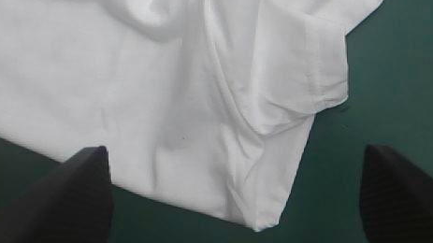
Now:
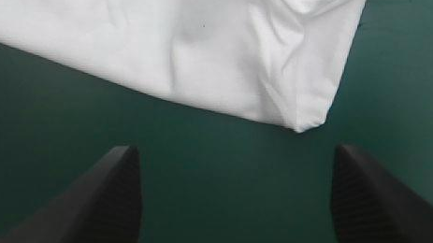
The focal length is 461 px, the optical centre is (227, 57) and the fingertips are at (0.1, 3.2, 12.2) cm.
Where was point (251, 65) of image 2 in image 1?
[220, 173]
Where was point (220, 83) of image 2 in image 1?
[194, 186]
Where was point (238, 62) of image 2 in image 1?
[209, 170]
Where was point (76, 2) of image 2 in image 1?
[75, 108]
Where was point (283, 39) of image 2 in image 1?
[247, 153]
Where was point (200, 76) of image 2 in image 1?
[177, 179]
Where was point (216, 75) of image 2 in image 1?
[191, 179]
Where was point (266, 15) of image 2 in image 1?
[234, 133]
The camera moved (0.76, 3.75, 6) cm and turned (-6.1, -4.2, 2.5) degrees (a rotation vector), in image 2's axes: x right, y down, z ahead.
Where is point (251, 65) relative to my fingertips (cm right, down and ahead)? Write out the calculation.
Match in image 1: (220, 173)
Lens distortion: small
Corrected for the turn = (220, 173) rotated by (6.1, 4.2, -2.5) degrees = (258, 122)
Disparity in y = 122 − 65 = 57 px
Pixels from centre = 122 − 57 = 65 px
Depth = (focal length × move down − pixels from centre × move ahead) / disparity = (461 × 3.75 − 65 × 6) / 57 = (1728.75 − 390) / 57 = 1338.75 / 57 = 23.5 cm
Right of the camera = (x − centre x) × depth / focal length = (251 − 227) × 23.5 / 461 = 1.2 cm
Down from the camera = (y − centre y) × depth / focal length = (65 − 57) × 23.5 / 461 = 0.4 cm
Offset = (right, down, depth) − fingertips = (1.2, 0.4, 23.5) − (0.1, 3.2, 12.2) = (1.1, -2.8, 11.3) cm
Would closing now pinch that exact spot? no
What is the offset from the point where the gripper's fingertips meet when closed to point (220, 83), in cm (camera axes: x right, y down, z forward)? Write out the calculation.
Match in image 1: (194, 186)
Lens distortion: small
Corrected for the turn = (194, 186) rotated by (6.1, 4.2, -2.5) degrees = (233, 135)
Disparity in y = 135 − 83 = 52 px
Pixels from centre = 135 − 57 = 78 px
Depth = (focal length × move down − pixels from centre × move ahead) / disparity = (461 × 3.75 − 78 × 6) / 52 = (1728.75 − 468) / 52 = 1260.75 / 52 = 24.2 cm
Right of the camera = (x − centre x) × depth / focal length = (220 − 227) × 24.2 / 461 = -0.4 cm
Down from the camera = (y − centre y) × depth / focal length = (83 − 57) × 24.2 / 461 = 1.4 cm
Offset = (right, down, depth) − fingertips = (-0.4, 1.4, 24.2) − (0.1, 3.2, 12.2) = (-0.5, -1.8, 12.0) cm
Would closing now pinch that exact spot? no
